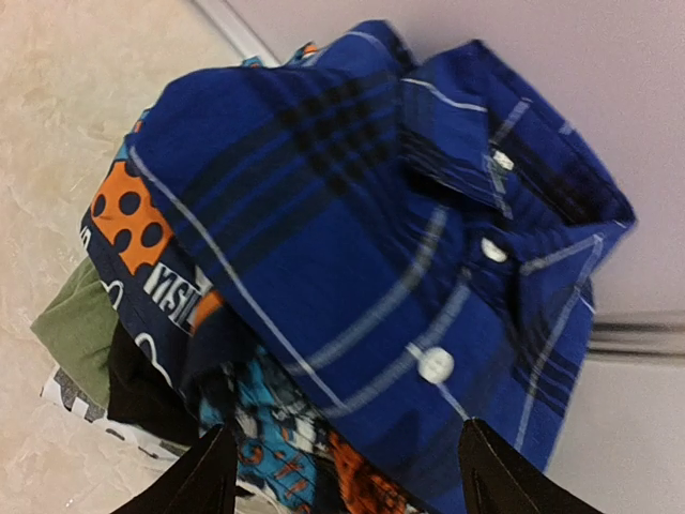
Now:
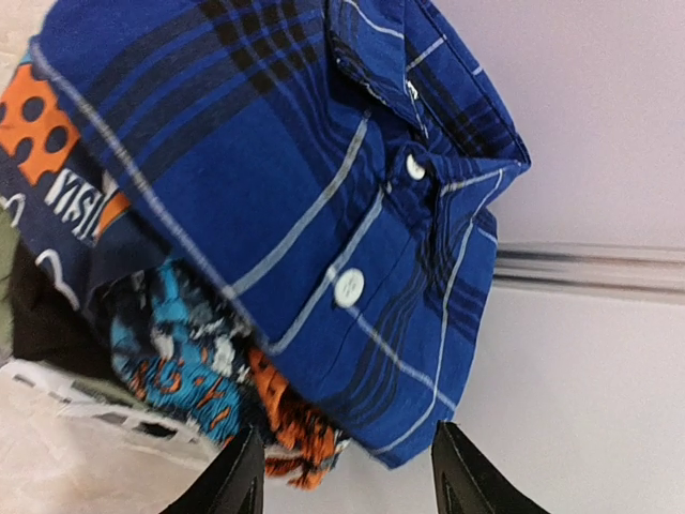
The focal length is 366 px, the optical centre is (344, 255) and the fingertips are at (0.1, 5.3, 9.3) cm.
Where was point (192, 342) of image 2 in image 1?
[273, 421]
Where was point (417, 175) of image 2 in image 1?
[496, 255]
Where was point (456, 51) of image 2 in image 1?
[541, 113]
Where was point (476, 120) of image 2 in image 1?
[574, 181]
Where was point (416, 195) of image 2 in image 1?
[497, 275]
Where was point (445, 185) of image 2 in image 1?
[526, 263]
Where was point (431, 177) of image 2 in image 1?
[511, 257]
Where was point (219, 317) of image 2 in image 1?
[300, 401]
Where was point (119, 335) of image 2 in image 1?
[207, 413]
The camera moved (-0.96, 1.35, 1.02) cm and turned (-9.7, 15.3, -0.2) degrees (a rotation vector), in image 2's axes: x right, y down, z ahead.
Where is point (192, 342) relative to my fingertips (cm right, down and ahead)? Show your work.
Match in image 1: (273, 421)
Lens distortion: too large to triangulate
Depth by eye: about 12.8 cm
Right of the camera: about -5.8 cm
Down from the camera: about 3.3 cm
Offset = (right, down, depth) - fingertips = (-5.8, 3.3, 12.8) - (0.1, 5.3, 9.3) = (-5.9, -2.0, 3.5) cm
Would the fingertips close on that exact spot? no
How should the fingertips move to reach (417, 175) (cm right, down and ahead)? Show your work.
Match in image 1: (496, 255)
Lens distortion: too large to triangulate
Depth by eye: about 17.6 cm
Right of the camera: about 3.6 cm
Down from the camera: about -4.0 cm
Offset = (right, down, depth) - fingertips = (3.6, -4.0, 17.6) - (0.1, 5.3, 9.3) = (3.5, -9.3, 8.3) cm
Would the fingertips close on that exact spot? no
